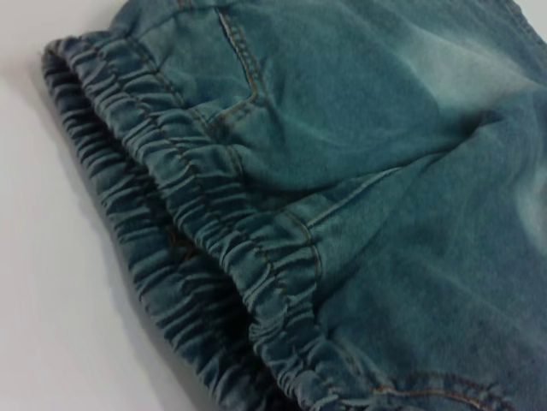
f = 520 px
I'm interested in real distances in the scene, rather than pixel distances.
1. how far apart point column 285, row 386 and point column 450, row 98
Tell me briefly.
Roughly 27.4 cm.
2. How far away does point column 450, row 98 sit from the point where this was shot? Tell me briefly.
About 39.7 cm from the camera.
3. What depth does the camera see point column 498, row 306 at? Tell me briefly.
Estimated at 28.7 cm.
4. What's the camera's distance to point column 285, row 386? Tell me briefly.
Depth: 21.4 cm.
5. Could you check if point column 32, row 369 is closer to the camera than 30 cm?
Yes
6. What depth would a depth sensor at the camera report for point column 167, row 190? Tell me briefly.
About 23.4 cm from the camera.
7. what depth is point column 214, row 303 at
Answer in a sentence.
It's 22.7 cm away.
